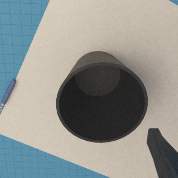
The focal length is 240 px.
**Question:** Tell me if the tool tip is pointed at the cup with no more than 5 cm of miss. Answer yes or no.
**Answer:** No.

**Question:** The gripper tips — how far from the plug?
**Answer:** 20.2 cm.

**Question:** In the approach direction, what's the distance between the fingertips and the cup?
**Answer:** 16.8 cm.

